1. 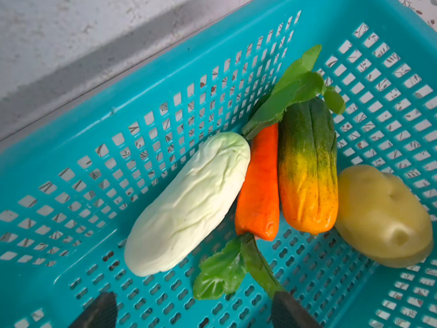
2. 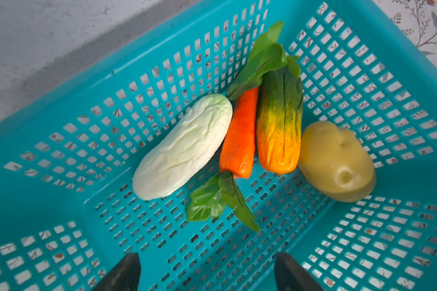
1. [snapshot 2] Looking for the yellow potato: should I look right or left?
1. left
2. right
2
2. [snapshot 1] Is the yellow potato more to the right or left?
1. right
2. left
1
